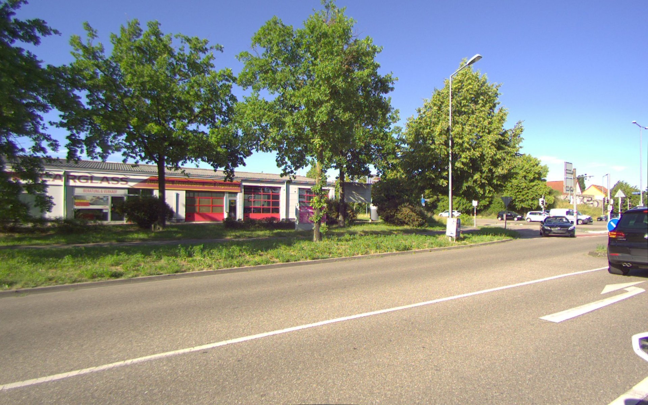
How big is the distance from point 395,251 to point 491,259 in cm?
350

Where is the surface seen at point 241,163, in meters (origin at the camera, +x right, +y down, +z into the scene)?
(-5.29, -2.46, 20.61)

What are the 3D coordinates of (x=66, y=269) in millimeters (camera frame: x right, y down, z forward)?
(-6213, 1483, 7951)

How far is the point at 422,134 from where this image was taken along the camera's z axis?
18.1 m

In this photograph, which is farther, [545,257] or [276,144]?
[276,144]

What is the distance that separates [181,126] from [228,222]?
6757 millimetres

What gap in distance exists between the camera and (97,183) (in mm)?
25653

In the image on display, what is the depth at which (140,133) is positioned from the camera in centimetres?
1613

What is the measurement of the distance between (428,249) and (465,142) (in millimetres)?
6320

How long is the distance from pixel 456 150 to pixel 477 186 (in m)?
2.42

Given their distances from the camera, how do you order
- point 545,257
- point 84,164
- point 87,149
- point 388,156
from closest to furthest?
point 545,257 < point 87,149 < point 388,156 < point 84,164

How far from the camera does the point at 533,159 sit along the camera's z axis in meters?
65.8

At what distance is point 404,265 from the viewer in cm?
976

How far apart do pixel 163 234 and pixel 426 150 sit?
540 inches

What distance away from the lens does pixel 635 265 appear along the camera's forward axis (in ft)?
25.3

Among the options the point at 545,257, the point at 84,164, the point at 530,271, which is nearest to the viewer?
the point at 530,271

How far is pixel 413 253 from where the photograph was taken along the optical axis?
494 inches

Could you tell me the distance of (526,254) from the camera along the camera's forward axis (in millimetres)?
12069

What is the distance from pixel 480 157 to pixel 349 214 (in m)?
10.4

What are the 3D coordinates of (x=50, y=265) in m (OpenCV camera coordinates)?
(-6.75, 1.43, 8.12)

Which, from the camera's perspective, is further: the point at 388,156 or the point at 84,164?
the point at 84,164

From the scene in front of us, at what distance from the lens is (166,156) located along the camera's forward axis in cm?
1691

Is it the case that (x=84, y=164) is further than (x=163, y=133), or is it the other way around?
(x=84, y=164)
